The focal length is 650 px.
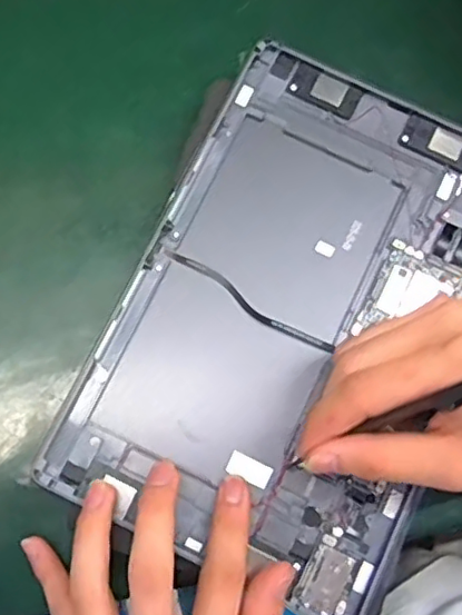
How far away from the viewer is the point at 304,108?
1.189 ft

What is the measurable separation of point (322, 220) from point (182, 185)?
0.076 meters

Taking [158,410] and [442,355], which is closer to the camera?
[442,355]

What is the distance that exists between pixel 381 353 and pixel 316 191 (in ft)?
0.398

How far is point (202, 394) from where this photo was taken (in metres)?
0.323

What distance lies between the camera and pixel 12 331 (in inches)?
13.48

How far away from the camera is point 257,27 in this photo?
0.412m

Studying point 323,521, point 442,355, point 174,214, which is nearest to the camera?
point 442,355

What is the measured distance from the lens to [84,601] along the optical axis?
0.265 m

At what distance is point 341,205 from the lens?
0.353 m

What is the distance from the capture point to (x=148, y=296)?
0.331 metres

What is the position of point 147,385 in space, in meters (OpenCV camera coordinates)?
(-0.042, 0.039, 0.321)

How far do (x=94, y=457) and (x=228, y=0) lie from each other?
0.942 ft

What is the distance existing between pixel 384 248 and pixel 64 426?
0.187 m

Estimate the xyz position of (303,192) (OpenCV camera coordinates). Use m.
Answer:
(0.038, -0.061, 0.353)

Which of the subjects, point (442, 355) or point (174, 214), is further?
point (174, 214)

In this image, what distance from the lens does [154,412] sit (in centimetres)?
31.8

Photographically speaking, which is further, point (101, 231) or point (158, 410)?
point (101, 231)

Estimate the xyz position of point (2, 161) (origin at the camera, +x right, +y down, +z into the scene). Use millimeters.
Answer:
(-127, -81, 366)

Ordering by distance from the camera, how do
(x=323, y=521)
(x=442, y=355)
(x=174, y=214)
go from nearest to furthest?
(x=442, y=355) < (x=323, y=521) < (x=174, y=214)

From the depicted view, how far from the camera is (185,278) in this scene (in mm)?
335

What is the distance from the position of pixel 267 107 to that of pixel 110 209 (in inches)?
4.03

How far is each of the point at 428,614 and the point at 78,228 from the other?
348mm
